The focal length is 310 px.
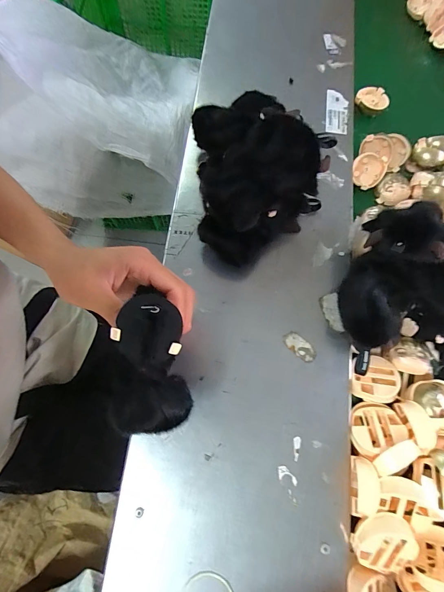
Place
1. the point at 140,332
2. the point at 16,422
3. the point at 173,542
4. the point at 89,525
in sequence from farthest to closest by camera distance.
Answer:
the point at 89,525 → the point at 16,422 → the point at 173,542 → the point at 140,332

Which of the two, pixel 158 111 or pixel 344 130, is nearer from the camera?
pixel 344 130

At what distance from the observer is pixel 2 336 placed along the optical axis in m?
0.390

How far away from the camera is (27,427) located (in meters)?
0.432

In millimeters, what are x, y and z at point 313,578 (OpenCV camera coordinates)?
(90, 278, 308)

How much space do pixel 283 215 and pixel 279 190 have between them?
0.135 ft

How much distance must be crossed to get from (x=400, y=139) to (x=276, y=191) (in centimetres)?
25.6

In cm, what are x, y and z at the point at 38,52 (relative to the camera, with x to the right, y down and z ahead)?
(-35.7, -47.5, 61.1)

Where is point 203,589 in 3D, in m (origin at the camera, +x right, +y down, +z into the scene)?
(-0.018, 0.284, 0.303)

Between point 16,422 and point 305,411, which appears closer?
point 305,411

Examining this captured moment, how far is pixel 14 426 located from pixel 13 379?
76mm

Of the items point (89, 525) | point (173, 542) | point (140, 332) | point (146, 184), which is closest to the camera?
point (140, 332)

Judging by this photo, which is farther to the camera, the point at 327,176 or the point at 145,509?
the point at 327,176

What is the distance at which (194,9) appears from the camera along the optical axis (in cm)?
99.4

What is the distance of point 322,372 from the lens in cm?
36.5

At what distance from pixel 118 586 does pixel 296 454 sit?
213mm

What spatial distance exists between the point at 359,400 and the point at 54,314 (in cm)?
44.9

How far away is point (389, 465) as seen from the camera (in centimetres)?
31.4

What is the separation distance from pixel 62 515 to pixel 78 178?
0.684 meters

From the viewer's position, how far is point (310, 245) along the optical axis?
0.410m

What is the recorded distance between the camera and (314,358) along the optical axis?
371 millimetres

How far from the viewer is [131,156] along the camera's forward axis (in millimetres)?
642

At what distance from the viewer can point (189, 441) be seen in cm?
34.0
